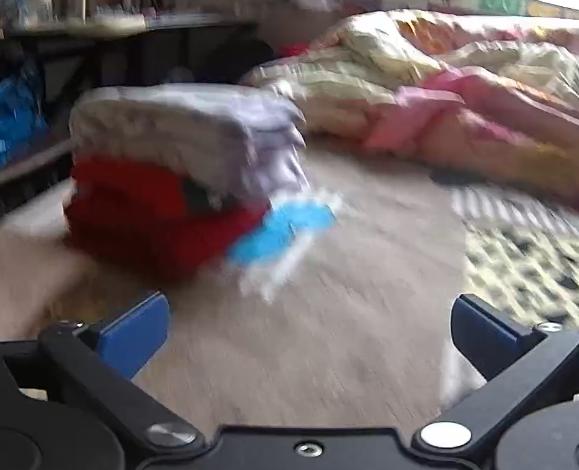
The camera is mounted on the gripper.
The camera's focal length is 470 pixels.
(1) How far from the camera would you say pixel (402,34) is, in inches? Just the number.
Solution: 42.9
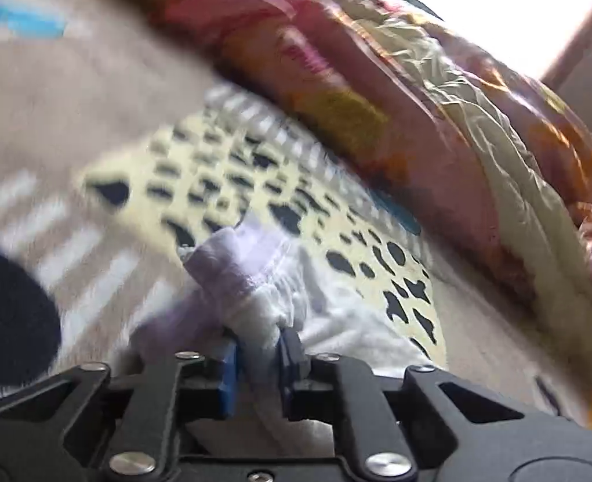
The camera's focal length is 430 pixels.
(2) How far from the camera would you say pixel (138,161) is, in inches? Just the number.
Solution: 11.1
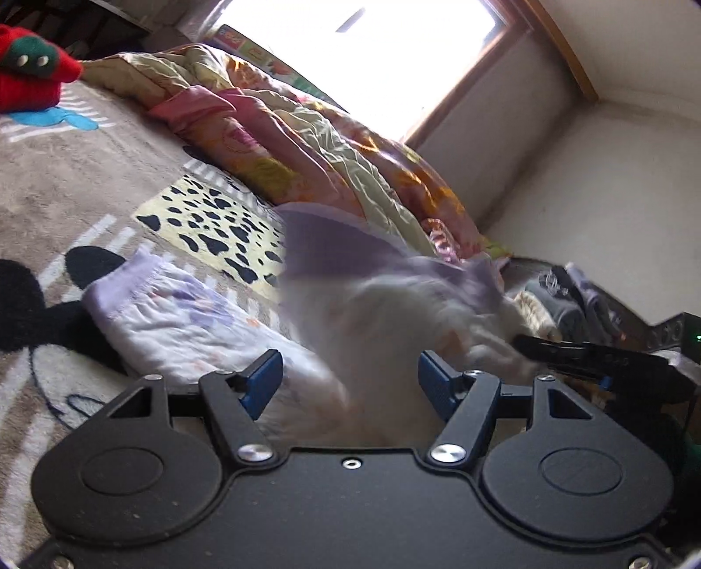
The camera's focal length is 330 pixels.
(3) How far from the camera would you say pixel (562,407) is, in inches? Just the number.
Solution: 3.0
